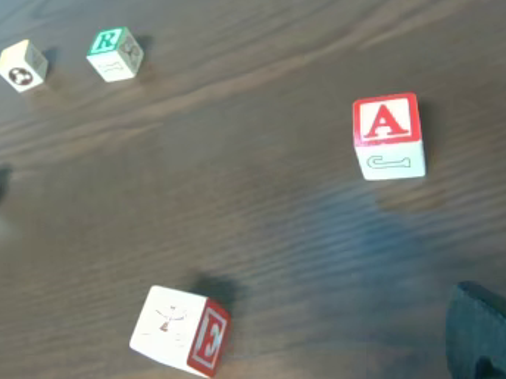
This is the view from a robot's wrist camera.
Input: Width of the cube near column 183, row 326 please. Answer in m. No need to be exact. Number only.
Output: 0.04
